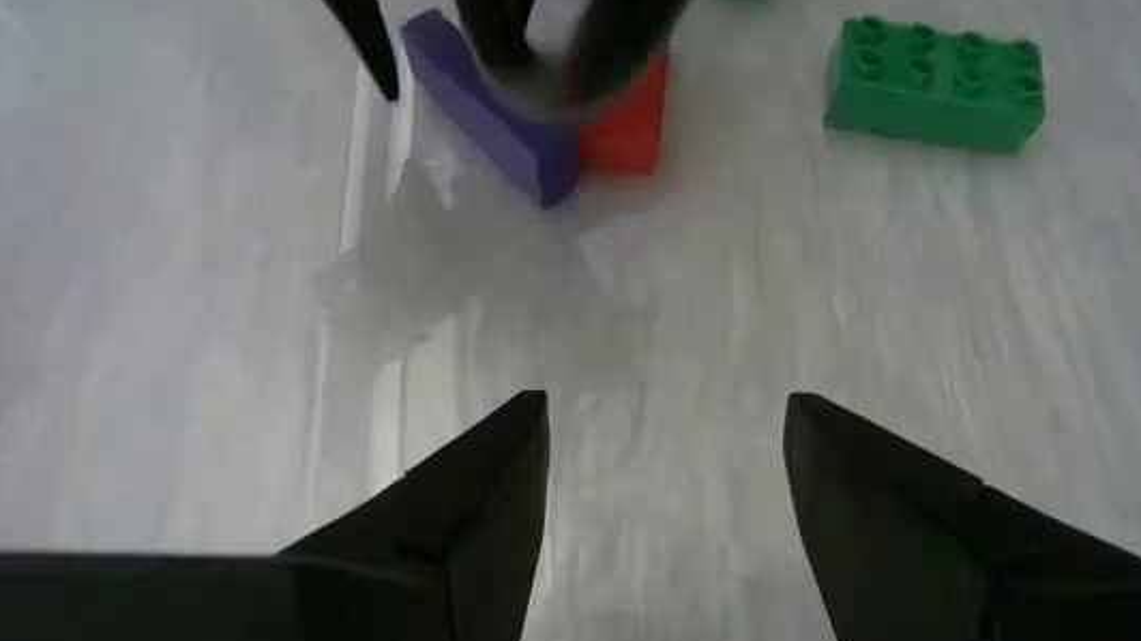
For a person facing the camera, which one is on their right, the green block at pixel <938, 88> or the purple bar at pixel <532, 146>?
Answer: the purple bar
To move the view from the green block at pixel <938, 88> over to the purple bar, should the frame pan right or left?
Answer: left
